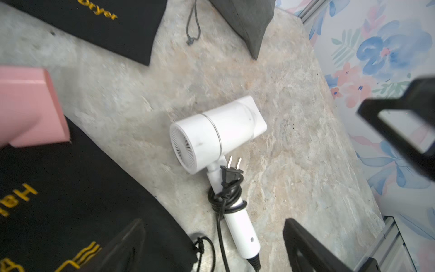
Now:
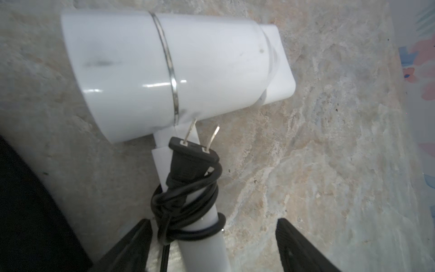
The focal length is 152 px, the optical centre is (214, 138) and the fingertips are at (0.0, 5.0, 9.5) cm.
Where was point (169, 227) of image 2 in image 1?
[225, 207]
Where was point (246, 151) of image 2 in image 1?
[247, 165]
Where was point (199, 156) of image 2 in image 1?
[235, 171]
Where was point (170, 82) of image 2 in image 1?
[219, 142]
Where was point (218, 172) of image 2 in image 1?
[242, 177]
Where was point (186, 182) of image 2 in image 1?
[230, 184]
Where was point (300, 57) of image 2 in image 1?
[265, 101]
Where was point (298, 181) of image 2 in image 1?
[279, 177]
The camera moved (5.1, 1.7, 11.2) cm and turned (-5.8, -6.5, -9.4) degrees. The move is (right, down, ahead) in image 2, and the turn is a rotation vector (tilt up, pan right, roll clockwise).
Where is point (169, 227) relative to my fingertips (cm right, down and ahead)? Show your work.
Same point in image 1: (225, 207)
Lens distortion: small
Without the rotation = (225, 207) rotated by (5.8, 6.5, 9.4) degrees = (232, 192)
Disparity in x = 232 - 169 = 63 px
Pixels from centre = 232 - 214 = 18 px
Depth = (focal length · move right - pixels from centre · move ahead) / disparity = (152 · 5.1 - 18 · 11.2) / 63 = (775.2 - 201.6) / 63 = 573.6 / 63 = 9.1 cm
Right of the camera ≈ -2.7 cm
Down from the camera ≈ 5.0 cm
Offset = (right, down, depth) - fingertips = (-2.7, 5.0, 9.1) - (0.0, 5.0, 9.5) = (-2.7, 0.0, -0.4) cm
Between the fingers? maybe
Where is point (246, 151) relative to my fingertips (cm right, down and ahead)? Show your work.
Same point in image 1: (247, 165)
Lens distortion: small
Without the rotation = (247, 165) rotated by (5.8, 6.5, 9.4) degrees = (261, 156)
Disparity in x = 261 - 246 = 15 px
Pixels from centre = 261 - 214 = 47 px
Depth = (focal length · move right - pixels from centre · move ahead) / disparity = (152 · 5.1 - 47 · 11.2) / 15 = (775.2 - 526.4) / 15 = 248.8 / 15 = 16.6 cm
Right of the camera = (x - centre x) · depth / focal length = (246 - 214) · 16.6 / 152 = 3.5 cm
Down from the camera = (y - centre y) · depth / focal length = (151 - 138) · 16.6 / 152 = 1.4 cm
Offset = (right, down, depth) - fingertips = (3.5, 1.4, 16.6) - (0.0, 5.0, 9.5) = (3.5, -3.6, 7.1) cm
Between the fingers? no
